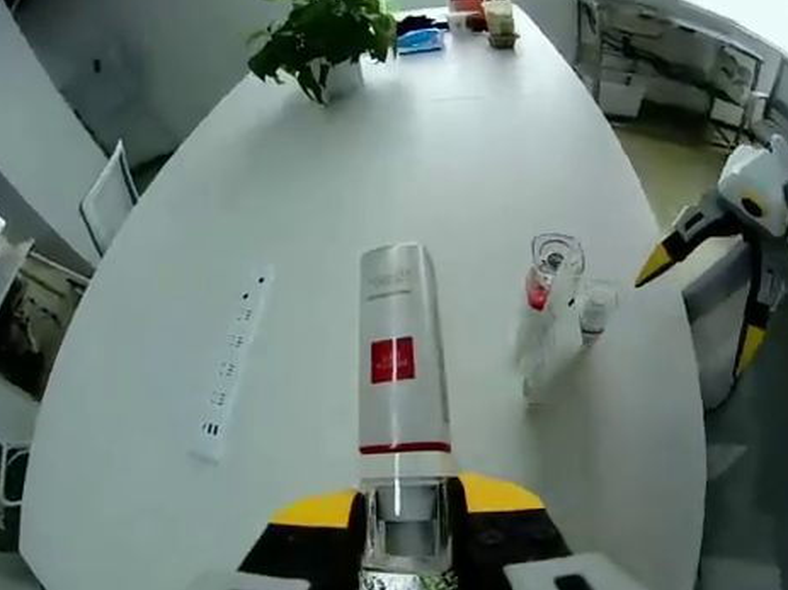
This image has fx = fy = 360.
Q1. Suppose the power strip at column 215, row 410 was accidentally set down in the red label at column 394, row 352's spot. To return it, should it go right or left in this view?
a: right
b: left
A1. b

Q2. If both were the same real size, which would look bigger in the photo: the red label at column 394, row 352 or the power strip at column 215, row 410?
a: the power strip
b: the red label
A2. b

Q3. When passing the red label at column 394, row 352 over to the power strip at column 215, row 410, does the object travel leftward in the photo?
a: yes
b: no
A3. a

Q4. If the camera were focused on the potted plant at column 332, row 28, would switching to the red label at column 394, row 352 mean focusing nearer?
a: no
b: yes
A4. b

